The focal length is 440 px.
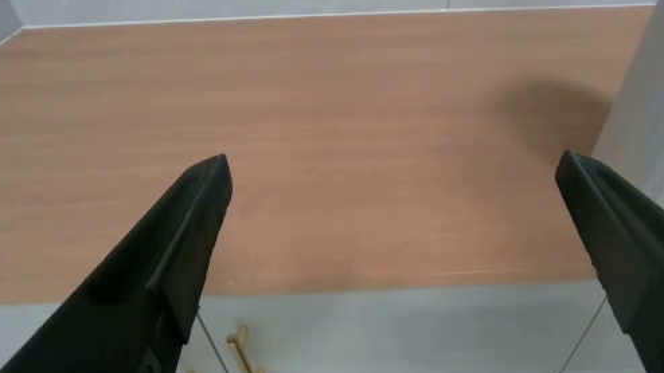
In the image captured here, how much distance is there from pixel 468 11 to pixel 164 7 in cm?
53.8

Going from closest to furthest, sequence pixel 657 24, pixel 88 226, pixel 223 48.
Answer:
pixel 657 24 < pixel 88 226 < pixel 223 48

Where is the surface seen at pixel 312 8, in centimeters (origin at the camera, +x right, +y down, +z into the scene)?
(-3.4, -31.6, 77.7)

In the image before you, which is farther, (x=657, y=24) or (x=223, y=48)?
(x=223, y=48)

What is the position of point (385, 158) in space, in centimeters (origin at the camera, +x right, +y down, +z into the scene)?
(5.7, -2.9, 46.4)

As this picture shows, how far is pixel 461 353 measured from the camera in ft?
1.495

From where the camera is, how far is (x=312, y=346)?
1.396ft

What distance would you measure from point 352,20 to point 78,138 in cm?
46.5

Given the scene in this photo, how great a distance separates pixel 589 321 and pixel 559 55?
1.322 feet

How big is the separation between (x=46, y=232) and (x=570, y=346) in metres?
0.546

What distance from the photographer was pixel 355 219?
0.403m

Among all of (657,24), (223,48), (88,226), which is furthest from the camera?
(223,48)

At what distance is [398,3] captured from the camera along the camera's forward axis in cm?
76.9

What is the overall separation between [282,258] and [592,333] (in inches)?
13.26

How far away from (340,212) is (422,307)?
113 mm

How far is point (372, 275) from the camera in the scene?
1.167 feet

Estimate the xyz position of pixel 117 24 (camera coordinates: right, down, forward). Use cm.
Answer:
(-37.9, -28.8, 79.6)

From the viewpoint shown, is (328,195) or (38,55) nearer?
(328,195)

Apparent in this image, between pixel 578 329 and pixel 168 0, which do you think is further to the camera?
pixel 168 0

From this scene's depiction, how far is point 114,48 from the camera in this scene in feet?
2.359

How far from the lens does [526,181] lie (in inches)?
16.68

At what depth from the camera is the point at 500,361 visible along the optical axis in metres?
0.477

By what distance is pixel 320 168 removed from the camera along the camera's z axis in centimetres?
45.9
